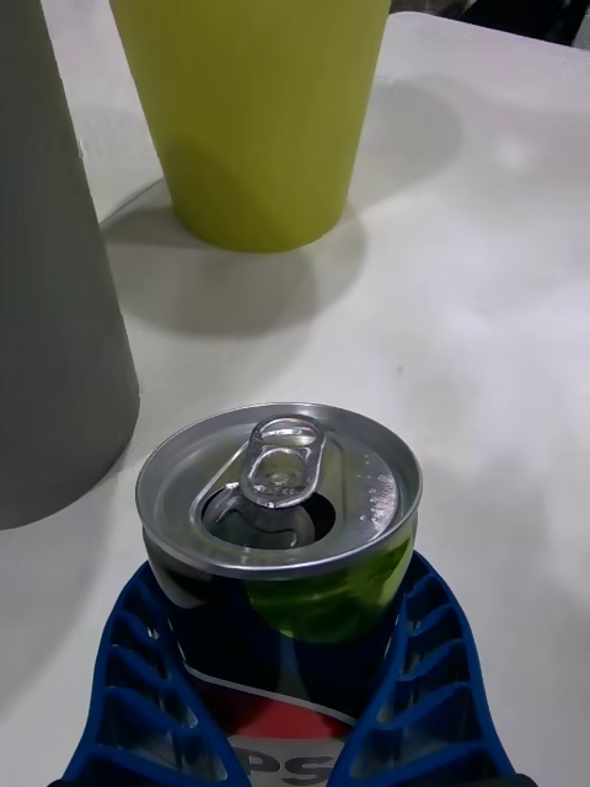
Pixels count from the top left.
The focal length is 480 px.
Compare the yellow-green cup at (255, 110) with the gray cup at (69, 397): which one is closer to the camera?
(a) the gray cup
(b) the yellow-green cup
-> a
